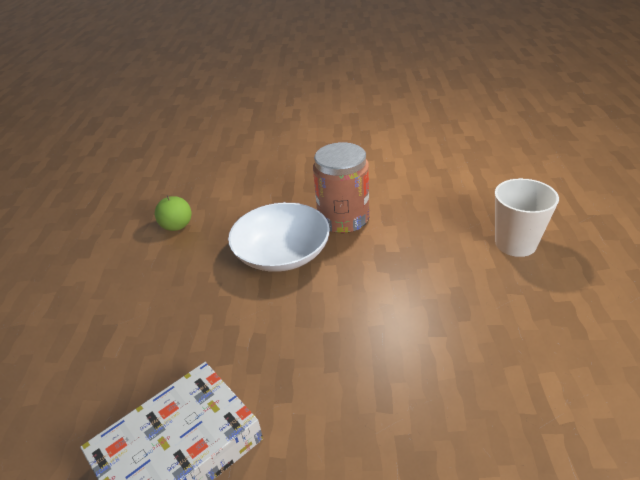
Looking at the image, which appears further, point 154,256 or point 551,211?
point 154,256

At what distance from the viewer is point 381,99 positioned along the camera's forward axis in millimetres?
1242

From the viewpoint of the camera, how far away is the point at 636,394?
57.5cm

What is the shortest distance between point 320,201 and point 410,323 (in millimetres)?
253

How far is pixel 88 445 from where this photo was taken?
0.532 meters

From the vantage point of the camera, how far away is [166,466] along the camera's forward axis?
50.7 cm

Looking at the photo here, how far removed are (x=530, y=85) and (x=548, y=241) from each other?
0.614 metres

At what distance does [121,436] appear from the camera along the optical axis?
537mm

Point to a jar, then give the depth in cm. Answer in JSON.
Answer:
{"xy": [342, 186], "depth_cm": 77.7}

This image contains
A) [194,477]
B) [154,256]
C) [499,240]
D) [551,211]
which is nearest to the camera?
[194,477]

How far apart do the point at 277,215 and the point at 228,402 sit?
372 mm

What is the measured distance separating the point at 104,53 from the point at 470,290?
151.6 centimetres

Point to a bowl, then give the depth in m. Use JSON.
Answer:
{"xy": [279, 236], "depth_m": 0.843}

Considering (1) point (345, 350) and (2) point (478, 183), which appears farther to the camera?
(2) point (478, 183)

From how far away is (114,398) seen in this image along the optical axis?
24.53 inches

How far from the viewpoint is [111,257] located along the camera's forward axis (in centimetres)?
83.9

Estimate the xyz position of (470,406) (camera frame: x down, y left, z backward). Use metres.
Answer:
(0.191, -0.173, -0.579)

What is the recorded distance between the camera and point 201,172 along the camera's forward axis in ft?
3.389

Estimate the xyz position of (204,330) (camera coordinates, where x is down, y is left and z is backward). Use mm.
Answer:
(126, 160, -699)
